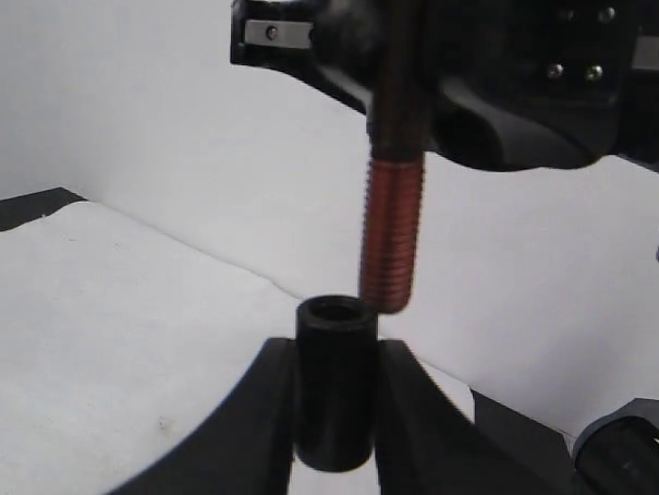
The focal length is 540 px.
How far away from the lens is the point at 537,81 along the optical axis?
10.4 cm

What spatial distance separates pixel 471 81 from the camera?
3.06 inches

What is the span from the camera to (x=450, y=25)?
7.4 centimetres

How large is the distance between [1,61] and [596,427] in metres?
0.81

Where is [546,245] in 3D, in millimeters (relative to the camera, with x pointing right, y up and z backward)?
(243, 2, -610)

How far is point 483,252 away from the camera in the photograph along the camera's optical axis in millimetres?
635

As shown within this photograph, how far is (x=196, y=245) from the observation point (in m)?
0.75

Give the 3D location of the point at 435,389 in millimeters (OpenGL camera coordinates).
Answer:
(18, -24, -94)

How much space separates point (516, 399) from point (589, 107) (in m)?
0.66

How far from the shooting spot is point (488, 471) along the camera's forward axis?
71 mm

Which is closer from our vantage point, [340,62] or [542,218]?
[340,62]

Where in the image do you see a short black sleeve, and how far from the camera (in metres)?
(336, 396), 0.109 metres

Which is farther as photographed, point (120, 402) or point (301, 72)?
point (120, 402)

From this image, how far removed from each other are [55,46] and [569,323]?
72.6cm

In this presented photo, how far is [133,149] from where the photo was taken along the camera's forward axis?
71.9 centimetres

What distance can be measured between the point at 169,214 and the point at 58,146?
18.4 centimetres

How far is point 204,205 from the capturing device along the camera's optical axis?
72.3 cm

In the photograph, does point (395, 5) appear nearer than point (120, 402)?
Yes
